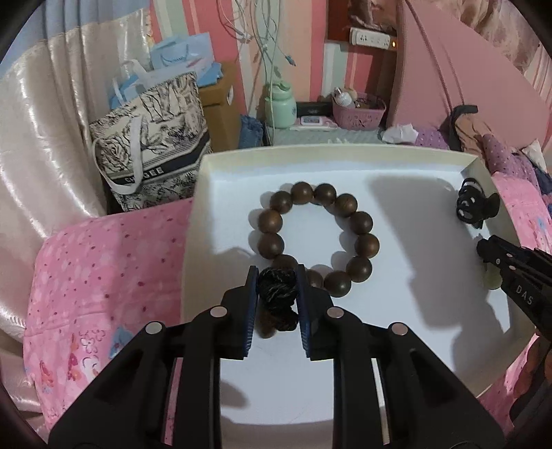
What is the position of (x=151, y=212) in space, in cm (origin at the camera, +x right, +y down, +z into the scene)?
(-12.3, -0.7, 18.8)

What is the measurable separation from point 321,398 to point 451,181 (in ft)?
0.86

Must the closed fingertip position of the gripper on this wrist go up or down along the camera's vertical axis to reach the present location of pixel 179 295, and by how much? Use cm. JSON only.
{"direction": "down", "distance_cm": 2.1}

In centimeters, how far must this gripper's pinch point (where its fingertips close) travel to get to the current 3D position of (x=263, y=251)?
2.3

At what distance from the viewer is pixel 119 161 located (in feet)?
1.07

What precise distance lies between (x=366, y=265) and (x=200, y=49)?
69.3cm

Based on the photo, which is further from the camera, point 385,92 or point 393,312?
point 385,92

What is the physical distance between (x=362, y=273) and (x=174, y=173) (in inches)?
15.45

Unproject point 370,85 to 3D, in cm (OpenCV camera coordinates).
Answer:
(37.8, -53.4, 66.7)

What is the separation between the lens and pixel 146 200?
439 millimetres

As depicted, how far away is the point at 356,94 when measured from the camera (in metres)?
0.65

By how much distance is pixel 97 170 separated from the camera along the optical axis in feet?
1.01

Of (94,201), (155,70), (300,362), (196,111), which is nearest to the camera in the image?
(300,362)

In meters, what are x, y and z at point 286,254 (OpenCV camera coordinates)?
(0.007, 0.024, 0.147)

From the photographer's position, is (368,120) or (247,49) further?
(368,120)

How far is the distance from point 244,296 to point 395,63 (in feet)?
2.71

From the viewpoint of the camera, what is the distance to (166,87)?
0.28 m

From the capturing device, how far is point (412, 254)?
15.5 cm

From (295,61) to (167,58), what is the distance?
1.386 ft

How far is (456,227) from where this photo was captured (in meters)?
0.16

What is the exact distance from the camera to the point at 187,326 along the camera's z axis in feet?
0.22

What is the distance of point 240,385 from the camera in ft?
0.37

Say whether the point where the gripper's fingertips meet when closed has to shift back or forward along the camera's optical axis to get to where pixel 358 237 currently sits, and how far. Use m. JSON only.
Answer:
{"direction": "forward", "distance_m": 0.020}

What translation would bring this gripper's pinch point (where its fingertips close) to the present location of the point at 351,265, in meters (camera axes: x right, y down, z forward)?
(0.053, -0.003, 0.009)

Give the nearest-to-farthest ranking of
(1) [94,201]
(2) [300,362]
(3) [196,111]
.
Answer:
(2) [300,362] < (1) [94,201] < (3) [196,111]

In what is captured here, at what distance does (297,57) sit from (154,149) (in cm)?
56.3

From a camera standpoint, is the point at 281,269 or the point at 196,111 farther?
the point at 196,111
